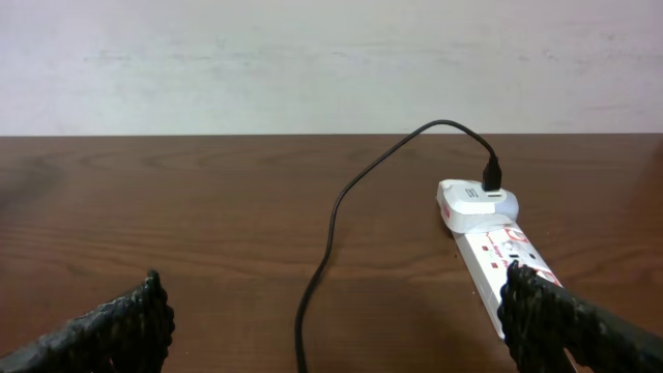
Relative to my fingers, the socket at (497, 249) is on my right.
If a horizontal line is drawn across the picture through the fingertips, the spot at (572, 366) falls below it.
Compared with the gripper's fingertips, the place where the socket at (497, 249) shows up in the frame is higher.
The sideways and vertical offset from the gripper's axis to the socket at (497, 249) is 15cm right and 11cm down.
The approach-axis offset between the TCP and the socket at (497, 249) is 18cm.
